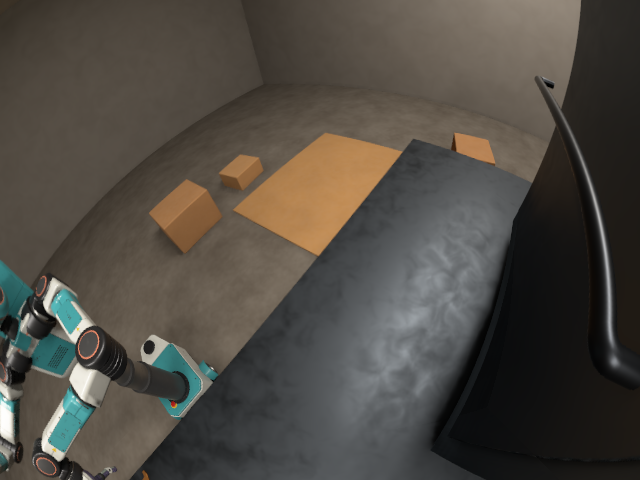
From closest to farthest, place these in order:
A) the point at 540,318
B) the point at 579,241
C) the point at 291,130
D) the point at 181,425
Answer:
1. the point at 579,241
2. the point at 540,318
3. the point at 181,425
4. the point at 291,130

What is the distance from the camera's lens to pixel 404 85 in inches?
130.68

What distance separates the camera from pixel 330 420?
0.427 meters

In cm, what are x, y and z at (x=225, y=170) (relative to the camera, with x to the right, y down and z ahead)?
(-97.2, -71.5, 235.2)

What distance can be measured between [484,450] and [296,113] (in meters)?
3.947

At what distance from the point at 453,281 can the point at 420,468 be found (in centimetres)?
46.6

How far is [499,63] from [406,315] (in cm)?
372.8

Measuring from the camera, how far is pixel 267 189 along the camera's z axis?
228.6 cm

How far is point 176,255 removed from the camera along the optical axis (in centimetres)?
197.3

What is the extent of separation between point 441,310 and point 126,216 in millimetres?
3538

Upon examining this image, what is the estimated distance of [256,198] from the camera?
2.229 metres

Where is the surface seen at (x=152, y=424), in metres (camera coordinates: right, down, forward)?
(-1.138, 1.253, 1.069)

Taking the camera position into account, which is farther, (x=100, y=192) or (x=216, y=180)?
(x=100, y=192)

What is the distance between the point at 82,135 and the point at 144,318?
11.370 feet

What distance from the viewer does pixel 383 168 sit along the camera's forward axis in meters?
2.233

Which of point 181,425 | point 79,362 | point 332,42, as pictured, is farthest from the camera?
point 332,42

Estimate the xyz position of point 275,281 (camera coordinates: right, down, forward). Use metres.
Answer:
(-0.307, 0.286, 1.671)

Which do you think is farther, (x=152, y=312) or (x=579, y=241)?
(x=152, y=312)

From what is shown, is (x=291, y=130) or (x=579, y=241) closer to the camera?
(x=579, y=241)

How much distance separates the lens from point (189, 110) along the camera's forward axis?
394.3cm

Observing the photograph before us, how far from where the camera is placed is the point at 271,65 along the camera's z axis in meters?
4.468

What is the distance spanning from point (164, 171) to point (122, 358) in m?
3.538

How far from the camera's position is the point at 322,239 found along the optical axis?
1814 millimetres
